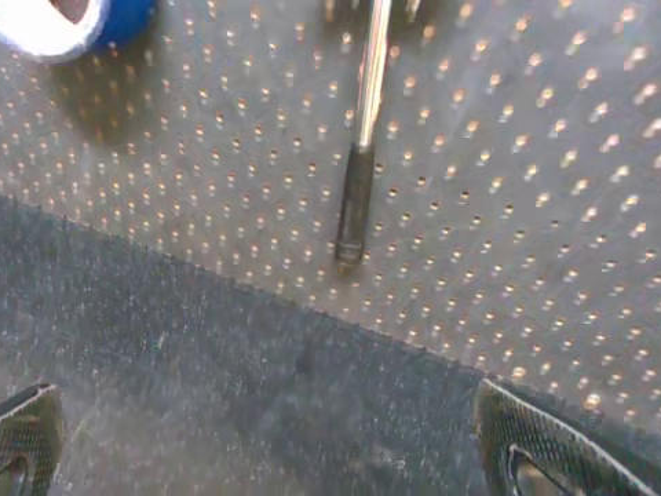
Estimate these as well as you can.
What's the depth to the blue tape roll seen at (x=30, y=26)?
The distance between the lens and the blue tape roll seen at (x=30, y=26) is 0.250 meters.

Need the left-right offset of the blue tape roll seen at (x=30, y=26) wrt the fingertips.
For the fingers to line up with the blue tape roll seen at (x=30, y=26), the hand should shift 0.137 meters to the left.

